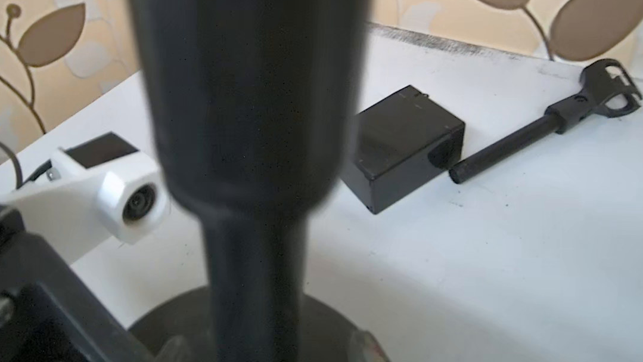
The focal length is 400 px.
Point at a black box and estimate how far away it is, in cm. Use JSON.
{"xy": [411, 135], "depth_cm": 35.3}
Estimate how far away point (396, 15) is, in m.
0.561
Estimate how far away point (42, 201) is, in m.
0.166
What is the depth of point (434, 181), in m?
0.366
